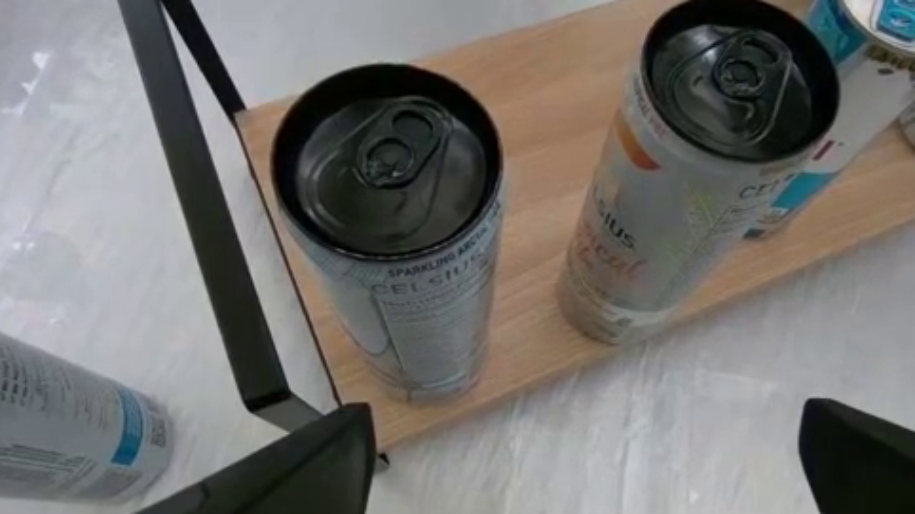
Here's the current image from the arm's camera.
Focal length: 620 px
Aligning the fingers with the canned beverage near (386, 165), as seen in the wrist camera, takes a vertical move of 4.3 centimeters up.
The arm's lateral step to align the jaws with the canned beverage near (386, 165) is 4.5 centimeters to the left.
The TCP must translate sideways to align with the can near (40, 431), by 18.3 centimeters to the left.
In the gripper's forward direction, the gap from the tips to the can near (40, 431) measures 9.3 centimeters.
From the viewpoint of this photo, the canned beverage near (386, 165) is 14.6 centimeters away.
